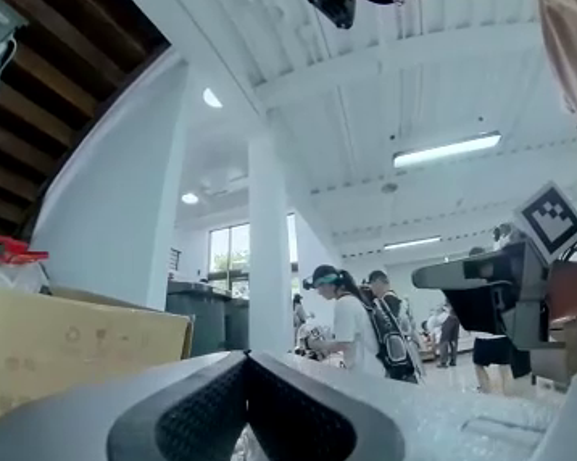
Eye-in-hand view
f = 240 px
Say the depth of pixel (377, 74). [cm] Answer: That's 162.5 centimetres.
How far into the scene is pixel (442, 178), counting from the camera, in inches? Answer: I'd estimate 131.6 inches.
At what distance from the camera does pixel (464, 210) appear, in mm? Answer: It's roughly 4459 millimetres from the lens.
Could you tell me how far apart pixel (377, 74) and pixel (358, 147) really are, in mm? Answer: Somewhere around 1091 millimetres.
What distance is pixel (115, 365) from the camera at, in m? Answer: It's 0.410 metres away.
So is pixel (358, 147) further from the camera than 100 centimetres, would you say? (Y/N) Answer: Y
